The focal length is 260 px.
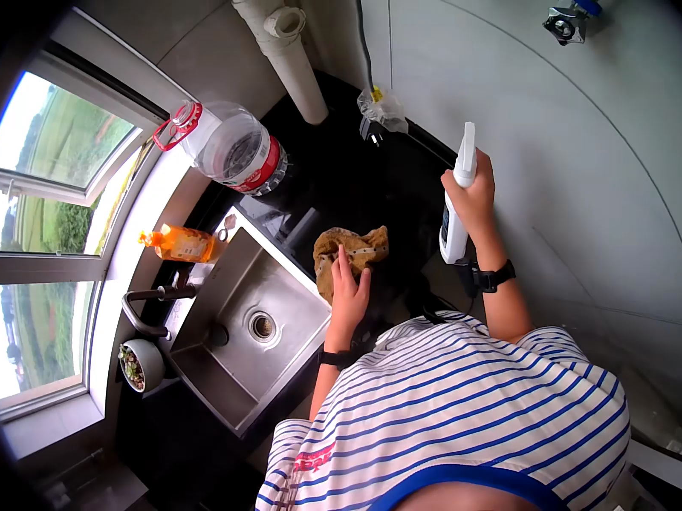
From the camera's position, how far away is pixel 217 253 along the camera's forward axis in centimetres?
72.9

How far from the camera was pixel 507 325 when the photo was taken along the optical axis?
0.337 m

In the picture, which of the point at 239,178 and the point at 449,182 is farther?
the point at 239,178

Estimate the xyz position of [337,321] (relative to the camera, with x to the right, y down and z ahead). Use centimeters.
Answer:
(-0.7, 11.6, 45.4)

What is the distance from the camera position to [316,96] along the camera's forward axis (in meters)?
0.584

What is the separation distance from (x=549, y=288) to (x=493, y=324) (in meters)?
0.375

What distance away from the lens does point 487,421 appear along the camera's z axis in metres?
0.158

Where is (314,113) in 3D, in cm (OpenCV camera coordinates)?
(-8.1, -38.3, 63.0)

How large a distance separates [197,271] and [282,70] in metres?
0.626

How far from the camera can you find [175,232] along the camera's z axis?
570mm

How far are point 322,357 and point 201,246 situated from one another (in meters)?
0.481

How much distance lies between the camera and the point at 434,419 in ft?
0.615

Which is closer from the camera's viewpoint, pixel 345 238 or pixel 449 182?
pixel 449 182

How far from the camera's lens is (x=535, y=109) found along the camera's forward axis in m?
0.353

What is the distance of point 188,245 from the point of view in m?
0.626

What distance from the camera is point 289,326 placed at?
34.17 inches

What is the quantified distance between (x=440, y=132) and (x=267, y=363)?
907mm

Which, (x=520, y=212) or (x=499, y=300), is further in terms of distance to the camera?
(x=520, y=212)

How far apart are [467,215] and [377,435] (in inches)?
12.31

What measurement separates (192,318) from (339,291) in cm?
61.3

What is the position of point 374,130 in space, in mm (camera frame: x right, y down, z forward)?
(54, -223, 426)
